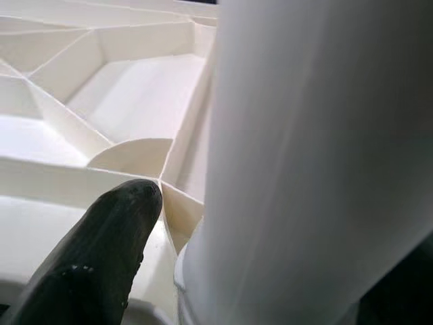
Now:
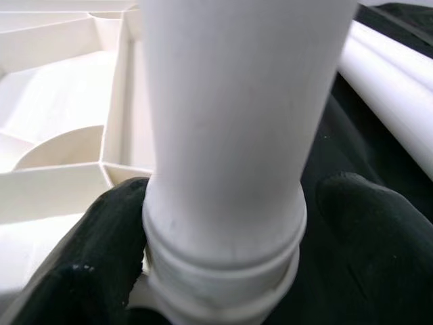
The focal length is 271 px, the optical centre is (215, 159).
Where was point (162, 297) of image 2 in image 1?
out of view
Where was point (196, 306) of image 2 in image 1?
out of view
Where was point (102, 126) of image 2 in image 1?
[171, 141]
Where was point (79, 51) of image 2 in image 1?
[172, 51]
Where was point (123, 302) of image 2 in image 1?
on the gripper
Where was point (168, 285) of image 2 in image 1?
out of view
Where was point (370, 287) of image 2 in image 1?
on the gripper
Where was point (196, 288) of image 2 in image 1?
out of view
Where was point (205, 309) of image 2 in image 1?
out of view
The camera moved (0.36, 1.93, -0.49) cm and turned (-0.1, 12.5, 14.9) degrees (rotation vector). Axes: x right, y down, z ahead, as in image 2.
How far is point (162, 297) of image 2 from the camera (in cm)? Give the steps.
Match in image 1: out of view, so can't triangulate
Depth ≈ 7.3 cm
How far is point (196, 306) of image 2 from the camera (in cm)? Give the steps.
Match in image 1: out of view, so can't triangulate
Depth ≈ 6.5 cm
